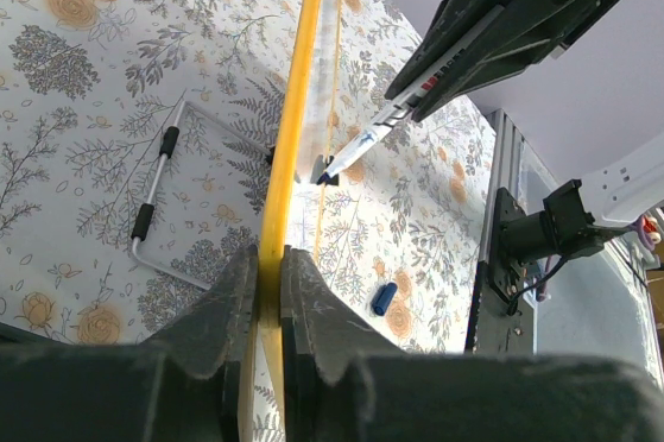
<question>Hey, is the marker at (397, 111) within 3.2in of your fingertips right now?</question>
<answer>no</answer>
